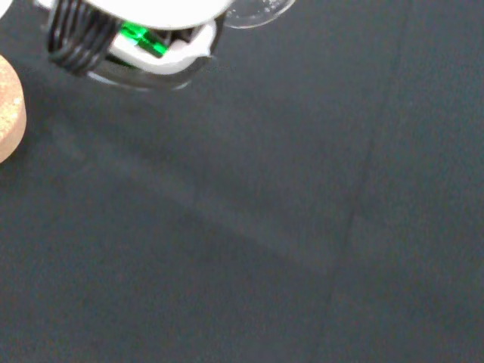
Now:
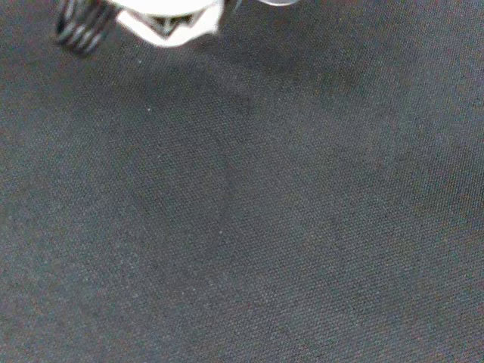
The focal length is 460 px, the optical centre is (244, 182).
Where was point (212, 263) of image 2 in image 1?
[191, 216]
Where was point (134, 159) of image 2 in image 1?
[163, 173]
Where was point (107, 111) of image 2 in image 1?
[153, 153]
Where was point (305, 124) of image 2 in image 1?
[230, 167]
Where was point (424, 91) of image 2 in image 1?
[278, 159]
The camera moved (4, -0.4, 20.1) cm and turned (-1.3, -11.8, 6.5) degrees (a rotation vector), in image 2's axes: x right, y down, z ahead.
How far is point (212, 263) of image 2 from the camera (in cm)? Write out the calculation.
Match in image 1: (191, 216)
Lens distortion: small
With the camera's turn undone = (191, 216) rotated by (1.3, 11.8, -6.5) degrees = (289, 206)
Parallax in x = 289 - 212 = 77 px
Pixels from centre = 289 - 244 = 45 px
Depth = (focal length * move right - pixels from centre * move ahead) / parallax = (460 * 4 - 45 * 20.1) / 77 = (1840 - 904.5) / 77 = 935.5 / 77 = 12.1 cm
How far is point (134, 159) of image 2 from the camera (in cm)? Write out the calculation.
Match in image 1: (163, 173)
Lens distortion: small
With the camera's turn undone = (163, 173) rotated by (1.3, 11.8, -6.5) degrees = (257, 167)
Parallax in x = 257 - 134 = 123 px
Pixels from centre = 257 - 244 = 13 px
Depth = (focal length * move right - pixels from centre * move ahead) / parallax = (460 * 4 - 13 * 20.1) / 123 = (1840 - 261.3) / 123 = 1578.7 / 123 = 12.8 cm
